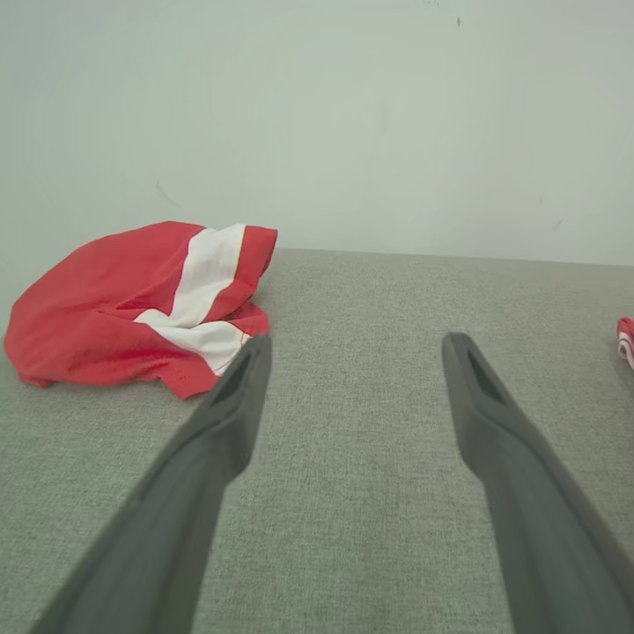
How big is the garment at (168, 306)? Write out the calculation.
Physical span ≈ 19.3 cm
Opposite edges: (22, 295), (266, 315)
Span in pixels = √((266 - 22)² + (315 - 295)²) = 245 px
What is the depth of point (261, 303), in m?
0.36
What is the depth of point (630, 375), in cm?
28.8
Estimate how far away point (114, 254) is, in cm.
33.1
